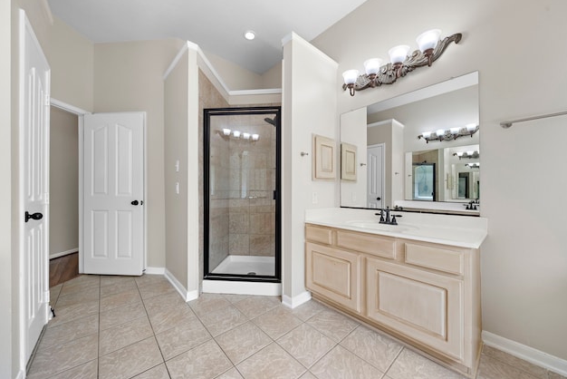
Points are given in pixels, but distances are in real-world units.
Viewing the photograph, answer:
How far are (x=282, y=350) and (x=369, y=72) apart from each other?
2.42 m

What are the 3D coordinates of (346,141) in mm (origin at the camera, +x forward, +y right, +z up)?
(2440, 699, 527)

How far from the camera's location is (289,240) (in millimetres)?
2130

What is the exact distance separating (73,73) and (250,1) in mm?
2396

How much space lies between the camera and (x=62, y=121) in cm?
352

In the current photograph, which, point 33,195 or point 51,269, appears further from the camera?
point 51,269

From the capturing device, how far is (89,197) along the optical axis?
9.16ft

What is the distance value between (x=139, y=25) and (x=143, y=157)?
1.59 meters

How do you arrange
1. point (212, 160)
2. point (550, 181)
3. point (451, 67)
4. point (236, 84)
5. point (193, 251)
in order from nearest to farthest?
point (550, 181)
point (451, 67)
point (193, 251)
point (212, 160)
point (236, 84)

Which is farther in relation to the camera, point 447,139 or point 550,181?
point 447,139

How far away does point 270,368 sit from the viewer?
1366mm

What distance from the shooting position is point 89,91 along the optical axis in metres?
2.91

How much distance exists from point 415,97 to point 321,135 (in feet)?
2.92

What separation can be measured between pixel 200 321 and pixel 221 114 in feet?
6.83

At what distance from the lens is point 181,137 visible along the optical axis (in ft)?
7.84

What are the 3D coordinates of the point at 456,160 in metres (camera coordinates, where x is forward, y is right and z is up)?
(1.73, 1.36, 0.22)

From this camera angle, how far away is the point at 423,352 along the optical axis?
58.0 inches

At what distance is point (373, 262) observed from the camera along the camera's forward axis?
165 cm

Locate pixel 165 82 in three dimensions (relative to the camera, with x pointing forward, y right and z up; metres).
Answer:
(2.85, -1.53, 1.38)

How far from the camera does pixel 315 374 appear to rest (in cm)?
132

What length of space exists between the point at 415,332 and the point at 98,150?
376 centimetres

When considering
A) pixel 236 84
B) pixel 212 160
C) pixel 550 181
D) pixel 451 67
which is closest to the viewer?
pixel 550 181

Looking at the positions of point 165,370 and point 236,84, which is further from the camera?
point 236,84
